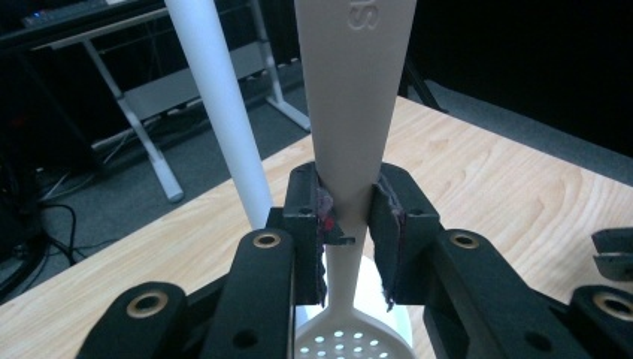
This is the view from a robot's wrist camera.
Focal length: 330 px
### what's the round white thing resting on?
the wooden tabletop

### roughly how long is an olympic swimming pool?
an olympic swimming pool is 50 metres long.

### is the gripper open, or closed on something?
closed on something

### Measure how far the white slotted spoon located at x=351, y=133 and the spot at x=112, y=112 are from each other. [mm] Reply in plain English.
approx 2055 mm

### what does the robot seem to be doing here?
holding up a slotted utensil

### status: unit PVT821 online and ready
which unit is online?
PVT821

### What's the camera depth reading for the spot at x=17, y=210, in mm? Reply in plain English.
1299 mm or so.

